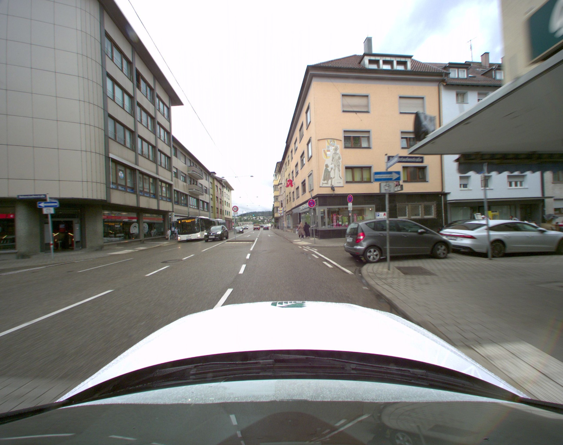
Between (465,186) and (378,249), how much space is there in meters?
18.9

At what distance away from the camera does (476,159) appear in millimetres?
4826

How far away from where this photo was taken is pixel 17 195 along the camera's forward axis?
41.4 feet

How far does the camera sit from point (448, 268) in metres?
6.01

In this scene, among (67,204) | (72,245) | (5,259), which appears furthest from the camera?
(72,245)

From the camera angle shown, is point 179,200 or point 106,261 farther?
point 179,200

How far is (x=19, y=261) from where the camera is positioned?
11.5m

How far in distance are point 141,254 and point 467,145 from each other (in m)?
14.4

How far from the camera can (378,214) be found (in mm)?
18697

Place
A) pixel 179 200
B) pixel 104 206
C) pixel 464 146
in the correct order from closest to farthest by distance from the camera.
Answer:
1. pixel 464 146
2. pixel 104 206
3. pixel 179 200

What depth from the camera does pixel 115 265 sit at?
857cm

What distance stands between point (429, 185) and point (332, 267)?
1743cm

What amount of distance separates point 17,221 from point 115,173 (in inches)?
234

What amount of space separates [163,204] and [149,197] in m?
2.74

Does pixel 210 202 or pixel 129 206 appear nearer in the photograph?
pixel 129 206

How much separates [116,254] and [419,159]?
17.4 meters

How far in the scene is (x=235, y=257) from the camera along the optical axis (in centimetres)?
958

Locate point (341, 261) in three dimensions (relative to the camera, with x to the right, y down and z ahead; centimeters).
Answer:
(209, 151, 791)

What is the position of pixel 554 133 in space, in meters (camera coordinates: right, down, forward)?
(4.08, -1.31, 3.19)

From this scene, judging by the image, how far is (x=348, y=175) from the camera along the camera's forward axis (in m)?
18.8

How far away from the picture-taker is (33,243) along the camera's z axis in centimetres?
1306

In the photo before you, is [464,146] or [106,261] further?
[106,261]

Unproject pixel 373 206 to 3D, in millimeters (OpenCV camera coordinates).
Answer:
(7864, -1336, 18905)
